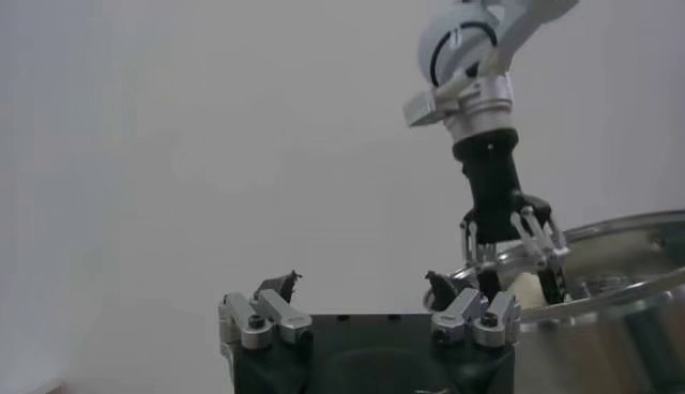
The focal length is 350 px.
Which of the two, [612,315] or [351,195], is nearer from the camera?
[612,315]

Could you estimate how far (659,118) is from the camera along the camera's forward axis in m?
0.708

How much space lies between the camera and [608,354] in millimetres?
247

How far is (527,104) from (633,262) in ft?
1.268

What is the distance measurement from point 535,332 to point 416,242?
40.8 cm

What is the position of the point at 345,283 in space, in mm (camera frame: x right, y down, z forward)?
(2, 160, 667)

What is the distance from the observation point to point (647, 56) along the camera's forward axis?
0.719 metres

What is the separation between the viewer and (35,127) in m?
0.665

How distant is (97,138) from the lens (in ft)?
2.192

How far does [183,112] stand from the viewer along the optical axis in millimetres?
675

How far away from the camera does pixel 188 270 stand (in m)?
0.662

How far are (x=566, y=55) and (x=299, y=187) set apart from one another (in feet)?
1.988

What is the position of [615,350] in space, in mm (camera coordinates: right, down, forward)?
(191, 107, 245)

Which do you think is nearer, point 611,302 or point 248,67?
point 611,302

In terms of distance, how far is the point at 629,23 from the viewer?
2.373ft

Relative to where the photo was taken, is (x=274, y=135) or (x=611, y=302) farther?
(x=274, y=135)

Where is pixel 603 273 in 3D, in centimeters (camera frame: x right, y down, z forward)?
(32.6, 9.5, 43.9)

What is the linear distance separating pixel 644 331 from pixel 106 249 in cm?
78.0

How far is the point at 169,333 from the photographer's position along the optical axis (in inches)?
25.81

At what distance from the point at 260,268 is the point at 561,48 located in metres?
0.745

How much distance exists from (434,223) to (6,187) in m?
0.813
